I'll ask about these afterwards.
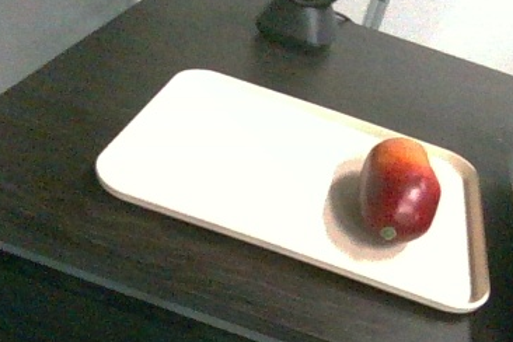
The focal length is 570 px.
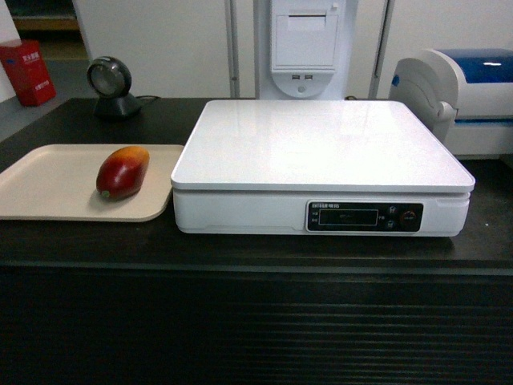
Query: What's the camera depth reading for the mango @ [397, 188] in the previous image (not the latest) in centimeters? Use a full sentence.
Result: Measured from the camera, the mango @ [397, 188] in the previous image (not the latest) is 40.5 centimetres away.
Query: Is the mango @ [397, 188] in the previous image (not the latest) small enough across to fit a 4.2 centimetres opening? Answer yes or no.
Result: no
